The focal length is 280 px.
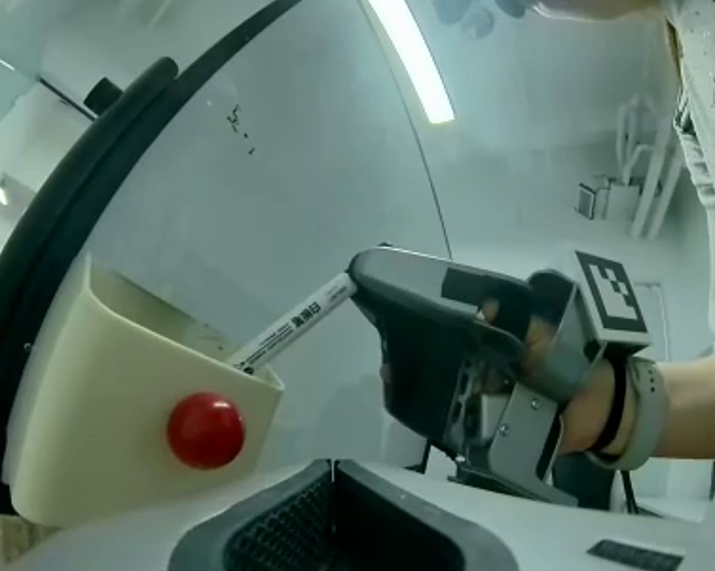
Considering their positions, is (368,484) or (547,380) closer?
(368,484)

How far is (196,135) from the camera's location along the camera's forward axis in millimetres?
213

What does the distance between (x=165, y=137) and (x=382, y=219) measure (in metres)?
0.443

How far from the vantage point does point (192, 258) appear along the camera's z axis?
0.214 m

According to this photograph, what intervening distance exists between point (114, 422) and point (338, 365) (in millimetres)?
371

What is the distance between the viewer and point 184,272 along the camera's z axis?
207 millimetres

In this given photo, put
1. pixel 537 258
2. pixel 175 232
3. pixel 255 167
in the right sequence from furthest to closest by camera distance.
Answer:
1. pixel 537 258
2. pixel 255 167
3. pixel 175 232

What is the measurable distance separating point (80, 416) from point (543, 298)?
219mm

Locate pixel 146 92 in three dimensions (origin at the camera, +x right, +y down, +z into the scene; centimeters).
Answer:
(-14.9, -14.9, 16.2)

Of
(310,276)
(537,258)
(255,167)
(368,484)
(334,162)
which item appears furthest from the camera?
(537,258)

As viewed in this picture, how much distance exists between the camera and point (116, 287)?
11.6 cm

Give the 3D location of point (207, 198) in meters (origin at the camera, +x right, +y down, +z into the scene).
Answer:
(-0.128, -0.078, 0.227)

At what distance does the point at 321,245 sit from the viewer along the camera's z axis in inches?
15.25

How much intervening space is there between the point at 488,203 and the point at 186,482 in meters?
3.572

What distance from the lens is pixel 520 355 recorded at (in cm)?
14.3

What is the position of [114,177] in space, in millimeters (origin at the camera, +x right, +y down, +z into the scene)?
(-159, -78, 151)

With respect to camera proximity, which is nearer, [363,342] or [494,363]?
[494,363]

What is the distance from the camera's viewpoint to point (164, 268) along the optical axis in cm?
19.1

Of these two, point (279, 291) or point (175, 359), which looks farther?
point (279, 291)

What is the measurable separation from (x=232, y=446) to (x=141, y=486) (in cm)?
4.3

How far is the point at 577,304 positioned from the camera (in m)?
0.138

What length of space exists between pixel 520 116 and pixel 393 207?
278.1cm

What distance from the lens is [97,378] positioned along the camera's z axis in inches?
2.76
